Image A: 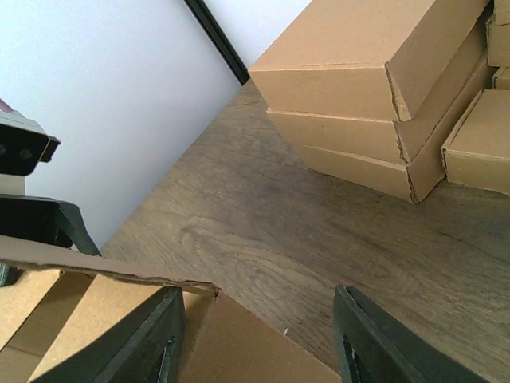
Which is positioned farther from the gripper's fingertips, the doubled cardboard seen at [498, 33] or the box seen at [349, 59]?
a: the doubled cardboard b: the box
a
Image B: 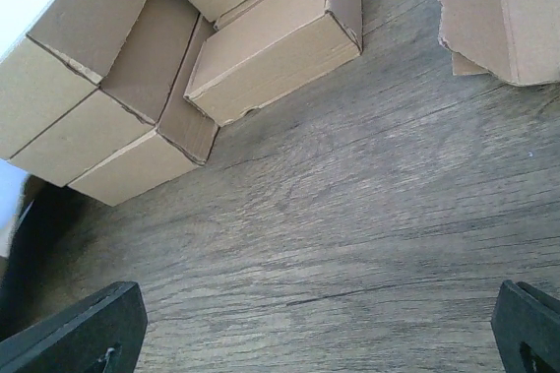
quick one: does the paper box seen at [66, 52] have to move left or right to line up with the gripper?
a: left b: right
b
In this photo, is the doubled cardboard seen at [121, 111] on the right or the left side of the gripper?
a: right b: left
b
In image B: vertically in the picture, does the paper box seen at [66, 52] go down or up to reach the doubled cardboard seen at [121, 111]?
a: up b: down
b
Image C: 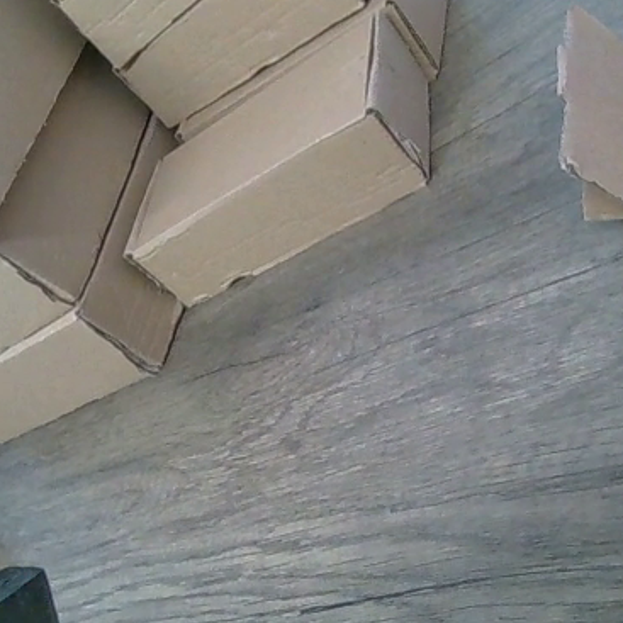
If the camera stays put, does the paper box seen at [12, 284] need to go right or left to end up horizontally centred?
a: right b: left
a
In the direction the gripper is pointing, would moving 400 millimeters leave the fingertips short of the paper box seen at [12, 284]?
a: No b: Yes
a
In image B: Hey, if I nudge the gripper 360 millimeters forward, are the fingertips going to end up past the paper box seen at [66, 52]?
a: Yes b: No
a
